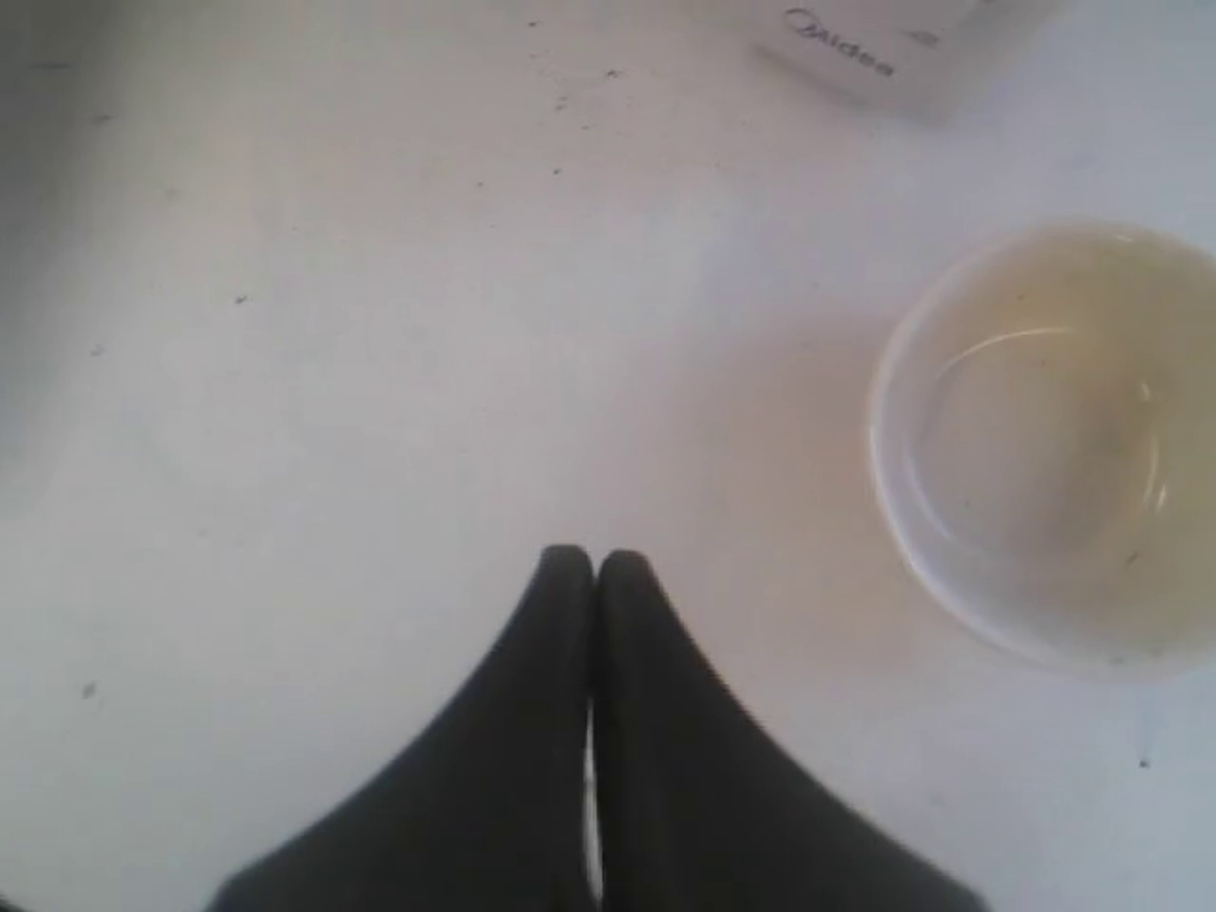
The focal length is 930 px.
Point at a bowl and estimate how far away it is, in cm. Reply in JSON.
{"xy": [1055, 447], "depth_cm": 30.2}
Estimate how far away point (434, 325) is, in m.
0.319
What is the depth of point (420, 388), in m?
0.316
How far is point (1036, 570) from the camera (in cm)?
29.5
